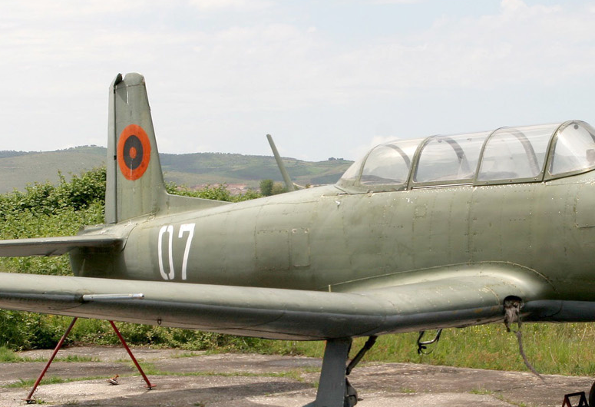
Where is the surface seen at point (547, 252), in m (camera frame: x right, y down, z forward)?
(1.92, 0.37, 7.32)

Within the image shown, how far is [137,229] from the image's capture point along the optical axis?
1112 cm

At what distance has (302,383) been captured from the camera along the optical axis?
11.7 metres

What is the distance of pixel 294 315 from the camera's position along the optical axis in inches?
251

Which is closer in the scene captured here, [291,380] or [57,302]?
[57,302]

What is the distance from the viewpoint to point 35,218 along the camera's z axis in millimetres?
25684

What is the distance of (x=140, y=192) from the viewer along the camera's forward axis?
11.7 metres

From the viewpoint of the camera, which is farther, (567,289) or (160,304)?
(567,289)

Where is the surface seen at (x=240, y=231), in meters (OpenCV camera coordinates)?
(-0.55, 0.28, 9.51)

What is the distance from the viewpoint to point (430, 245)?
7999 mm

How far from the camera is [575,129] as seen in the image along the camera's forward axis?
7637 mm

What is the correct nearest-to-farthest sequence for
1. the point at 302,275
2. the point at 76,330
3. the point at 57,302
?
the point at 57,302, the point at 302,275, the point at 76,330

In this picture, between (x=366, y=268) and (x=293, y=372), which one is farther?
(x=293, y=372)

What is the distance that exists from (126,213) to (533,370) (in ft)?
20.6

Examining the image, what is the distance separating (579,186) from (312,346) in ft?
27.2

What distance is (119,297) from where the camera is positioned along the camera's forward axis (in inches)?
226

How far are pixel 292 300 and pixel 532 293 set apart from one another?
209cm

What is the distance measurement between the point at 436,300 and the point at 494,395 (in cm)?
388

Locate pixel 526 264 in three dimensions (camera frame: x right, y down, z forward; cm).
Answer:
(179, 47, 744)

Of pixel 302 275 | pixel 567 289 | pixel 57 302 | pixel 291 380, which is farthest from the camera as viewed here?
pixel 291 380

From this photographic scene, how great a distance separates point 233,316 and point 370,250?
7.98ft

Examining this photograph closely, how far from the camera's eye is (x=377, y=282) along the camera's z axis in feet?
27.2

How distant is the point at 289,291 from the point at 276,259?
98.1 inches
